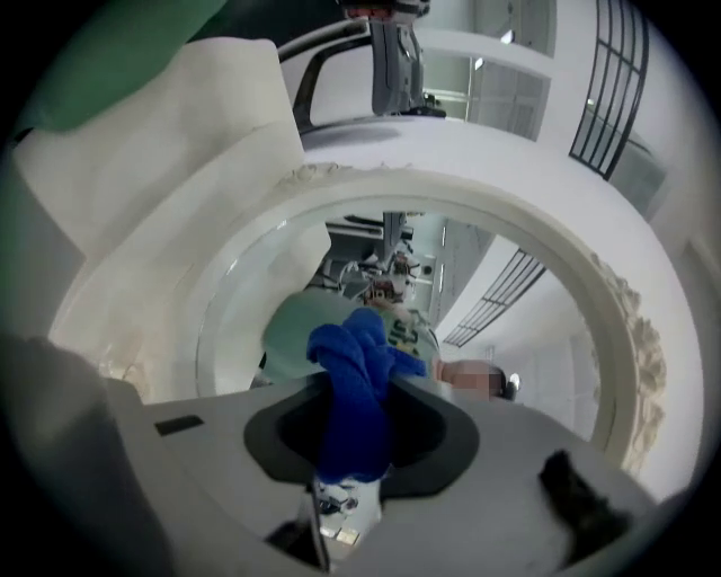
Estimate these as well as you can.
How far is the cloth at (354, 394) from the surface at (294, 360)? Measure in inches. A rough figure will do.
22 inches
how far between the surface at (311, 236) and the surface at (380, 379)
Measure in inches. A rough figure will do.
29 inches
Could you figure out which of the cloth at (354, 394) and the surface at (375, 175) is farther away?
the surface at (375, 175)
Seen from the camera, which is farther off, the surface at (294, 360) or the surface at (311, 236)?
the surface at (311, 236)
